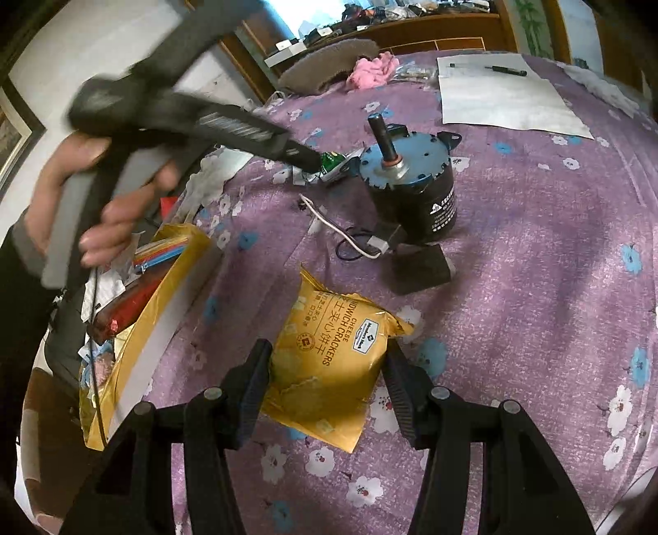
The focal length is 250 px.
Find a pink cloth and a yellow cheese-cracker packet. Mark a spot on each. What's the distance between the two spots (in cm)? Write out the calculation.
Pink cloth: pixel (369, 75), depth ≈ 33.8 cm
Yellow cheese-cracker packet: pixel (330, 348), depth ≈ 10.2 cm
Gap in the image plane ≈ 39.6 cm
Depth gap = 33.8 − 10.2 = 23.6 cm
Distance = √(gap in the image plane² + depth gap²) = √(39.6² + 23.6²) = 46.1 cm
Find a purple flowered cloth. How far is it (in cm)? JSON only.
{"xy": [526, 225], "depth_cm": 12.4}
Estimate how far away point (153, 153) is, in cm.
11.0
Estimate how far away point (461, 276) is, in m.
0.133
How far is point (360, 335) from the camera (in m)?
0.103
